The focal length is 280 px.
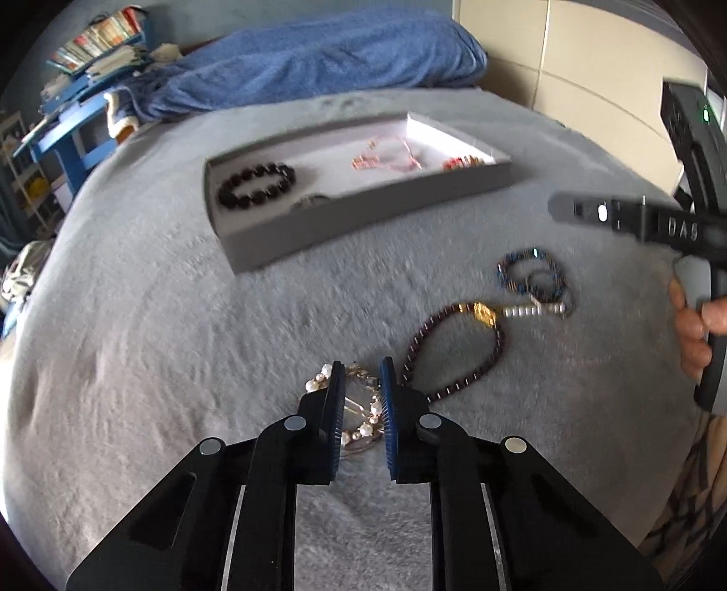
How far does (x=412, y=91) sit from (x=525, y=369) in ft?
2.91

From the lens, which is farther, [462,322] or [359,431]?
[462,322]

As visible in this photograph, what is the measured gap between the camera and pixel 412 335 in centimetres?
15.8

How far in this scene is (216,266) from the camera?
7.71 inches

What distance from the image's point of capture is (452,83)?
774 millimetres

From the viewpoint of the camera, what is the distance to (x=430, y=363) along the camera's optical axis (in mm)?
147

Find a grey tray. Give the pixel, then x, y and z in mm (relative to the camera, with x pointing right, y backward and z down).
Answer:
(364, 218), at (0, -208, -62)

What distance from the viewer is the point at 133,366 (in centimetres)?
13.9

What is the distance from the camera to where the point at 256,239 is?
172 mm

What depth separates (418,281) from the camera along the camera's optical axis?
18.4cm

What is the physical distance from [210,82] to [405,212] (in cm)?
91.7

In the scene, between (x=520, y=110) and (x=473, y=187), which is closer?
(x=473, y=187)

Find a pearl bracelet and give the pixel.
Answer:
(359, 409)

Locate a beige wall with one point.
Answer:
[591,68]

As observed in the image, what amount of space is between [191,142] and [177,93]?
1.444 feet

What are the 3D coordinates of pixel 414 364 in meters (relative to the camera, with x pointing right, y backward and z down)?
(0.027, -0.146, 0.034)

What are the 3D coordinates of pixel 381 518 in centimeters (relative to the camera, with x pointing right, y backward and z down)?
(0.8, -9.6, 9.6)

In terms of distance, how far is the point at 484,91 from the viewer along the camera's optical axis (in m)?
0.79

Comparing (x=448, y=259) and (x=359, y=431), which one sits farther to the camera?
(x=448, y=259)

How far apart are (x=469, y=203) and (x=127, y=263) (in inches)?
13.52

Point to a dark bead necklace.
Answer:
(455, 350)
